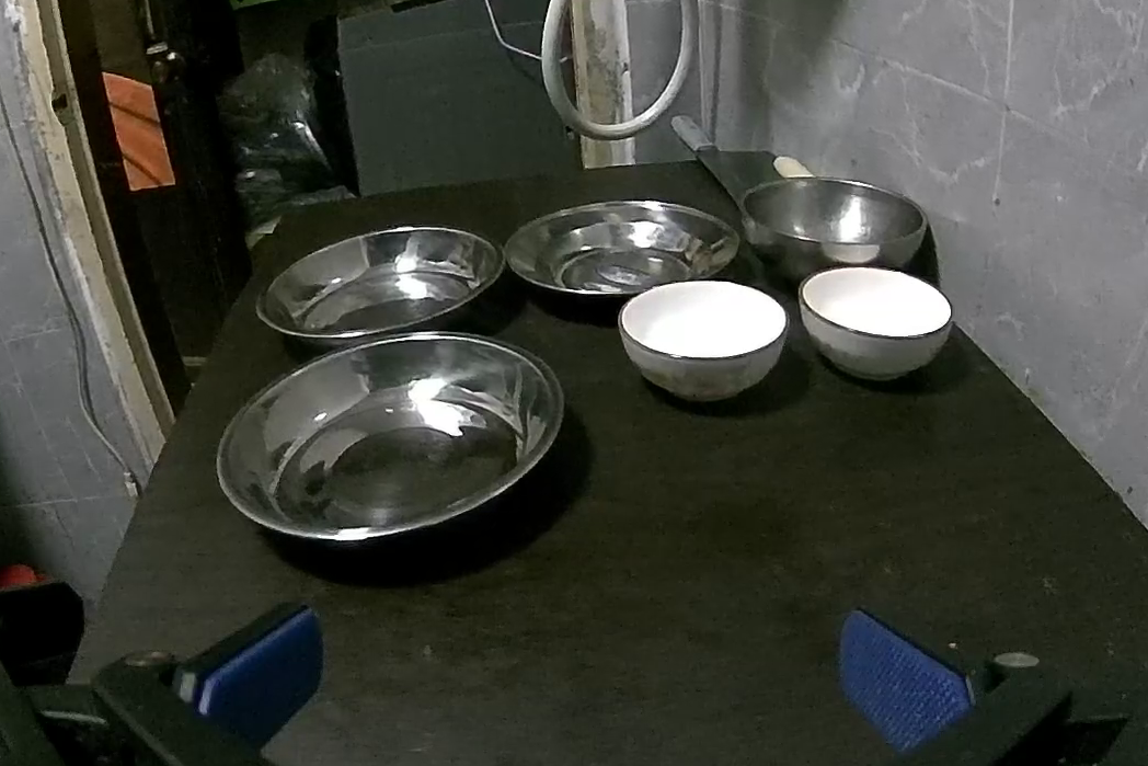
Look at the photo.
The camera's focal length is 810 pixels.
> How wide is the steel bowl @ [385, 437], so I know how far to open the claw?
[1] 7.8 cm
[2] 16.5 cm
2
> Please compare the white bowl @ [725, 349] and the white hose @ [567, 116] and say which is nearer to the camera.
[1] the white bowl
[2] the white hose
1
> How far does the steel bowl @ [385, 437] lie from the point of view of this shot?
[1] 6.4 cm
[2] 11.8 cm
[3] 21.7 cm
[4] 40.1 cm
4
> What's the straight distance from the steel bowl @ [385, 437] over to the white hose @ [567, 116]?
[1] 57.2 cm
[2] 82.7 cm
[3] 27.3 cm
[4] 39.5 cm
1
